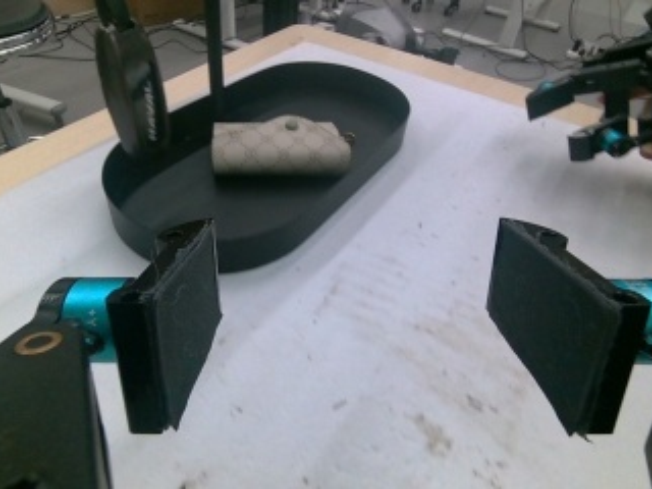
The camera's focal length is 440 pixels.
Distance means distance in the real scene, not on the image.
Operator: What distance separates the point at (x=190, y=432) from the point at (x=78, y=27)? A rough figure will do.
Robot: 258 cm
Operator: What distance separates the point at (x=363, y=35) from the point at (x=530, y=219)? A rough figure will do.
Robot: 180 cm
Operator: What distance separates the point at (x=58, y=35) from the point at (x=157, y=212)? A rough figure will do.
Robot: 236 cm
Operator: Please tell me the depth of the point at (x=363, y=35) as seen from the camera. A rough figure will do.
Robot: 192 cm
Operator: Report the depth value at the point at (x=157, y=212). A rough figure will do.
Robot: 31 cm
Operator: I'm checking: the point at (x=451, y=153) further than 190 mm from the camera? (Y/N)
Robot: Y
